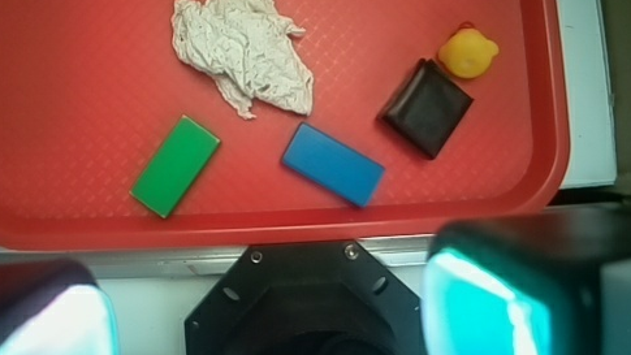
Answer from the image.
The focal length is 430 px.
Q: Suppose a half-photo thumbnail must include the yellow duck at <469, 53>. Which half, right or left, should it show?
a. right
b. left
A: a. right
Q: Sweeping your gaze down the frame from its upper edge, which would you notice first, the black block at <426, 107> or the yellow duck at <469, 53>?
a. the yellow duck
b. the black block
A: a. the yellow duck
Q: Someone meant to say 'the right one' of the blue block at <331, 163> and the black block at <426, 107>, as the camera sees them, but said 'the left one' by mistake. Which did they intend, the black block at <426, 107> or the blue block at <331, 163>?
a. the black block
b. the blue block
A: a. the black block
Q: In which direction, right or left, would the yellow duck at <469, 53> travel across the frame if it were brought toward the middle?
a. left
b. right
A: a. left
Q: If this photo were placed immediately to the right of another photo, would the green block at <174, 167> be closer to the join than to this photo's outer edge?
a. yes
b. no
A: a. yes
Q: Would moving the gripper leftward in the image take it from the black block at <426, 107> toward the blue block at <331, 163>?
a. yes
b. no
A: a. yes
